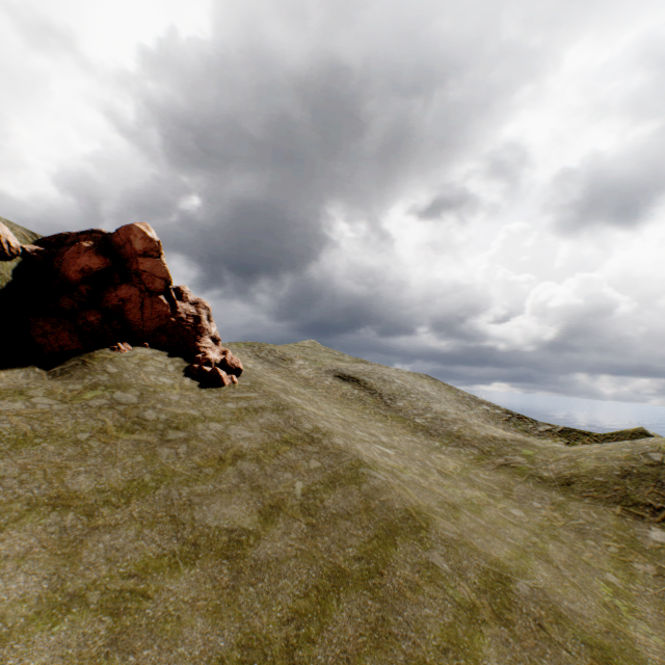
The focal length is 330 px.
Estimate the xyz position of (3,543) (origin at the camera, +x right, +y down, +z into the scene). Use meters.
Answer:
(-8.28, 5.32, 8.37)

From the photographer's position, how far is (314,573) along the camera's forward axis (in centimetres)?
1023

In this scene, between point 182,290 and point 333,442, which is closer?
point 333,442

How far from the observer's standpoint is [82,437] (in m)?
12.7

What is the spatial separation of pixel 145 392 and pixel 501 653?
55.7 feet

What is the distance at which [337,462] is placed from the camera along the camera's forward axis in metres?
15.6

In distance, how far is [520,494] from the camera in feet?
71.5

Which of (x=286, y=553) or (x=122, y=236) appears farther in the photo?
(x=122, y=236)

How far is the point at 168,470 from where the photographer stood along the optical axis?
1259 centimetres

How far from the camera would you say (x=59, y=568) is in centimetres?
837

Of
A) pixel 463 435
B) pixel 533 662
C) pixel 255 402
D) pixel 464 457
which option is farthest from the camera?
pixel 463 435

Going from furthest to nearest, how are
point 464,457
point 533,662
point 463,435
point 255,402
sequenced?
point 463,435 > point 464,457 > point 255,402 > point 533,662

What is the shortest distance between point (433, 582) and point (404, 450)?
1322 centimetres

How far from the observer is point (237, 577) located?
9.56 meters

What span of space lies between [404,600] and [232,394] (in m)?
13.2

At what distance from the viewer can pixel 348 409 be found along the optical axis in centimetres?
3284

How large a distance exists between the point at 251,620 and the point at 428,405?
107 ft

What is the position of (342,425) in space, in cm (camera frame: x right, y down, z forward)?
(65, 608, 2175)

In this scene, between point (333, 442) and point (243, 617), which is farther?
point (333, 442)

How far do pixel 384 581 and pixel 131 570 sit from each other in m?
7.36

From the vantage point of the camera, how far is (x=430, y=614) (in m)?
9.80

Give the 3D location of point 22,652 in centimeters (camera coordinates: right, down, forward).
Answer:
(-613, 632, 657)

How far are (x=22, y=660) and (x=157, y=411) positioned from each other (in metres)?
9.63
